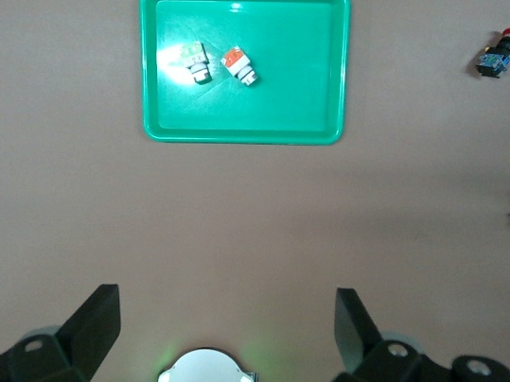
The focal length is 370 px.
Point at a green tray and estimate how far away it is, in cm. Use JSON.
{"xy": [290, 27], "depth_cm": 60.9}
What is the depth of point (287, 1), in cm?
59.9
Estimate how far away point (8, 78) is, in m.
0.623
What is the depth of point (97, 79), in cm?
62.5
